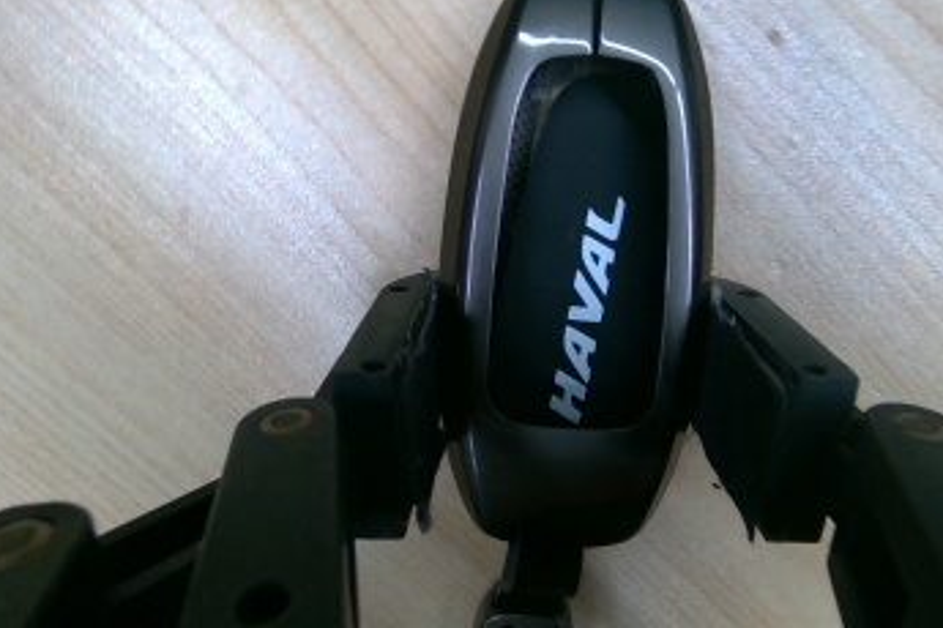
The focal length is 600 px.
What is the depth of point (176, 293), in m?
0.106
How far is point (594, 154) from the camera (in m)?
0.078
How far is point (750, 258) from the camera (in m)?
0.104
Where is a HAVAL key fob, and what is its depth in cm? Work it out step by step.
Location: (572, 268)
Edges: (444, 249), (706, 267)
Apparent span = √((706 − 444)² + (267 − 249)²) = 263 px
Real span ≈ 3.5 cm
Depth = focal length × real span / apparent span = 600 × 3.5 / 263 = 8.0 cm
